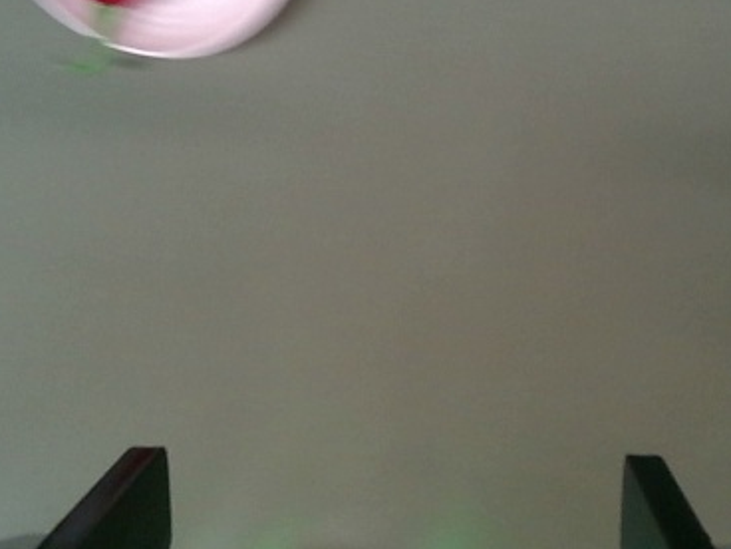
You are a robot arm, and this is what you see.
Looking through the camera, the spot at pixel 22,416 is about 695 millimeters away.
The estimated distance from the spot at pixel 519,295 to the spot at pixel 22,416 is 444 millimeters.
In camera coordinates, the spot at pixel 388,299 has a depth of 545 millimeters.
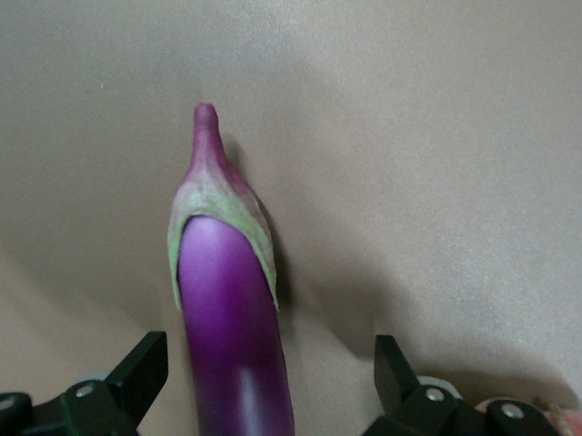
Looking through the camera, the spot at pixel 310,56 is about 137 millimeters away.
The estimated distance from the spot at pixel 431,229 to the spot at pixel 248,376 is 89 millimeters.
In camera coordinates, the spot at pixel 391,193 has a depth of 141 millimeters.
